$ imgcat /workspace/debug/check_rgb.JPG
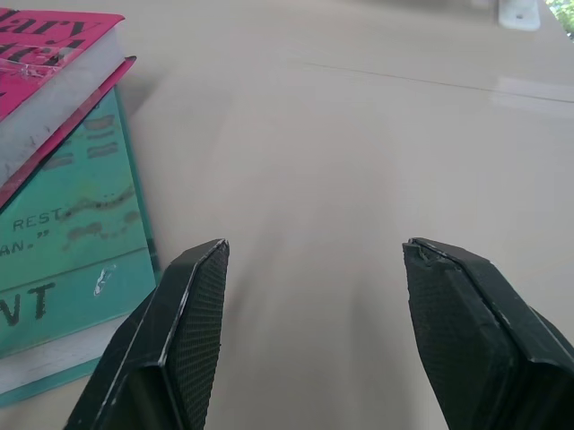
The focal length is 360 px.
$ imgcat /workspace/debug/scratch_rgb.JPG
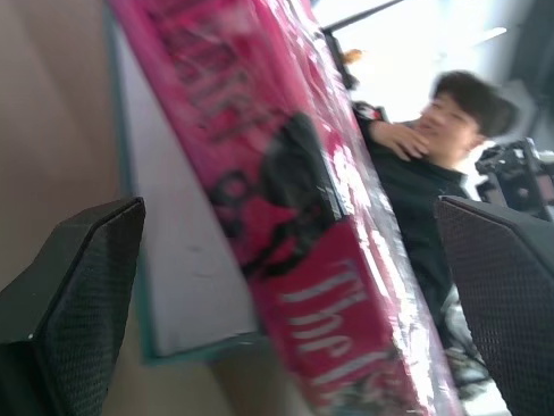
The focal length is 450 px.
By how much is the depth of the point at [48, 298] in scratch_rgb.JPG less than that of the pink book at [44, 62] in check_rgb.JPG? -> 13.1 cm
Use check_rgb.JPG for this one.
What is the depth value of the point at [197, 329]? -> roughly 7.1 cm
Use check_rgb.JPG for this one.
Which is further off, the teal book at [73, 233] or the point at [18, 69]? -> the point at [18, 69]
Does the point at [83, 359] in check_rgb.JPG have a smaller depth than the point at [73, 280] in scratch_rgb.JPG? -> no
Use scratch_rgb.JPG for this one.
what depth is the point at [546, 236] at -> roughly 7.7 cm
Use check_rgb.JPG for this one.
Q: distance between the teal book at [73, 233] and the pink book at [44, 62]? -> roughly 10.8 cm
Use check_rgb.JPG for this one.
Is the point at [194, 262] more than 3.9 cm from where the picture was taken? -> yes
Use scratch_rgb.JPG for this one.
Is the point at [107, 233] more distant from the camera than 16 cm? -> no
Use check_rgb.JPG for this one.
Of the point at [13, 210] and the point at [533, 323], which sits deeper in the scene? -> the point at [13, 210]
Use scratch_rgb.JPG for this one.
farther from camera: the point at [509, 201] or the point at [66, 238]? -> the point at [509, 201]
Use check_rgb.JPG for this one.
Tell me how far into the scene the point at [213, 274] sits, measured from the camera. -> roughly 8.6 cm
